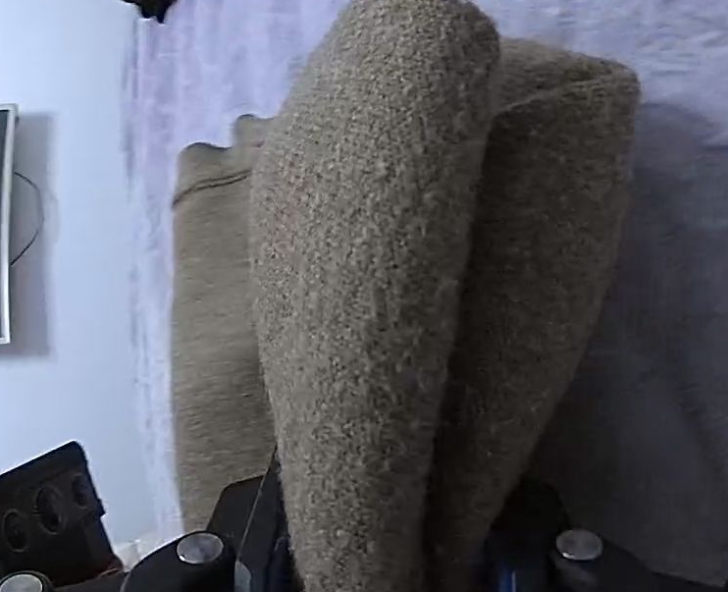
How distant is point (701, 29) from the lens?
76 mm

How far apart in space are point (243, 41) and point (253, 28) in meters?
0.017

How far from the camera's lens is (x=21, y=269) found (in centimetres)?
153.4

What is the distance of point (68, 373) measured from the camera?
61.34 inches

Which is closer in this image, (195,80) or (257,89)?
(257,89)

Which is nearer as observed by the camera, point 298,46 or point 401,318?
point 401,318

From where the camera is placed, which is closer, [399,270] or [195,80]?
[399,270]

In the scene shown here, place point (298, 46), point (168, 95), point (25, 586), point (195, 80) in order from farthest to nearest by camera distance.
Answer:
1. point (168, 95)
2. point (195, 80)
3. point (298, 46)
4. point (25, 586)

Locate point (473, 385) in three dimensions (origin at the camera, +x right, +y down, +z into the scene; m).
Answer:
(0.017, 0.014, 0.091)

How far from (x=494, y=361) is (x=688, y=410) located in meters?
0.033

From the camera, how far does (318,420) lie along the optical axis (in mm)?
83

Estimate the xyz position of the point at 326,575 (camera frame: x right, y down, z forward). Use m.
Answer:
(-0.006, 0.040, 0.080)

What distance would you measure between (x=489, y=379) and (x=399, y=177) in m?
0.034

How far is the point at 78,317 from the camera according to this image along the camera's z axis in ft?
5.242

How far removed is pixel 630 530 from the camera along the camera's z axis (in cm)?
9.7

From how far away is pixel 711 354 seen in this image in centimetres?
8.2

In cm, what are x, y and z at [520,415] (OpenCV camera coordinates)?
(2.4, 1.9, 9.0)

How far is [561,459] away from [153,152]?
1.800ft

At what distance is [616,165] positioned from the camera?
84mm

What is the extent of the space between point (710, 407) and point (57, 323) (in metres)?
1.750

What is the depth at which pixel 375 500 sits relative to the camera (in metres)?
0.079

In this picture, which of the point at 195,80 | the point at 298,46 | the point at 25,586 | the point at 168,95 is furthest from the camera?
the point at 168,95

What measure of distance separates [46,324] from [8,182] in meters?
0.426
